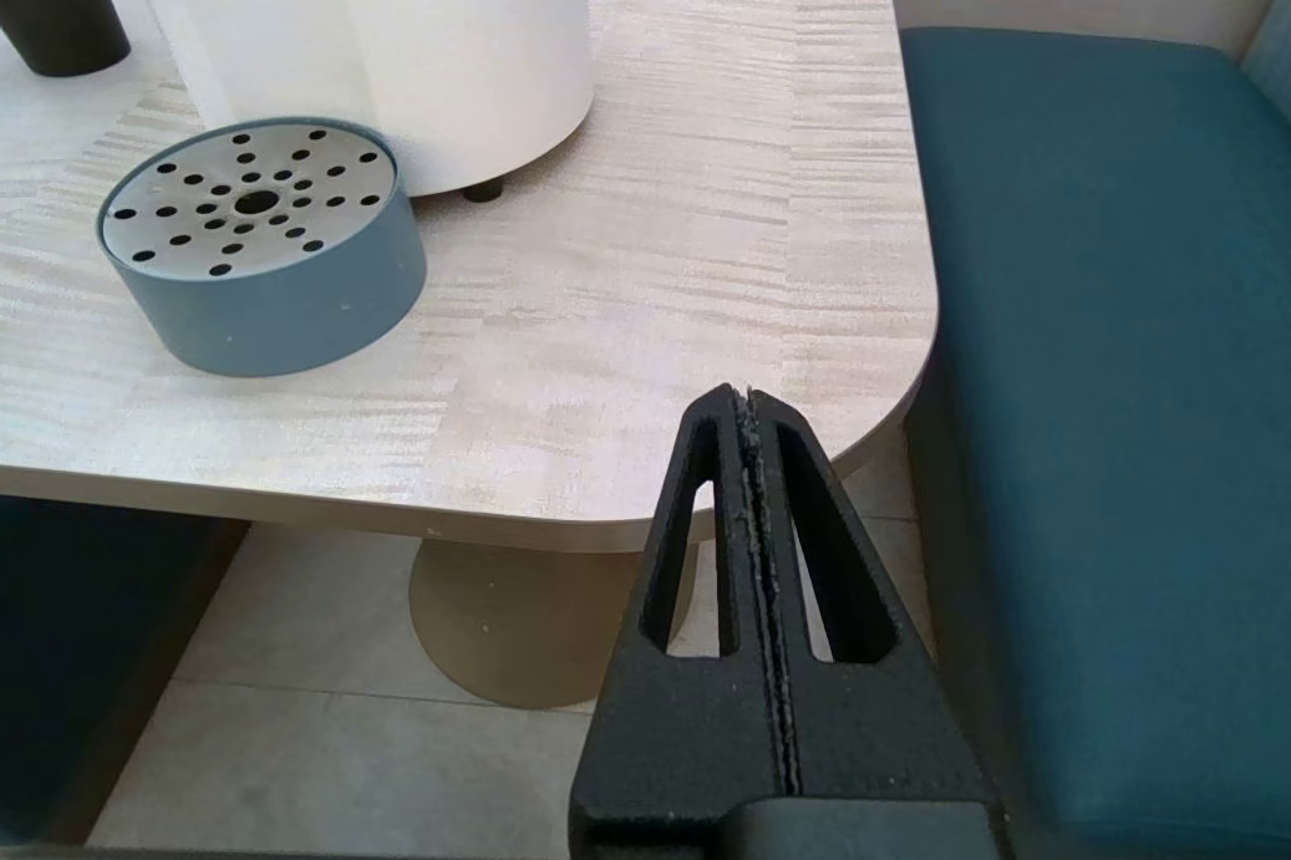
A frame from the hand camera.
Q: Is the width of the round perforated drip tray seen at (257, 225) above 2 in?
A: Yep
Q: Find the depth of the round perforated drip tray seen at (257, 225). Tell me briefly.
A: 12.8 in.
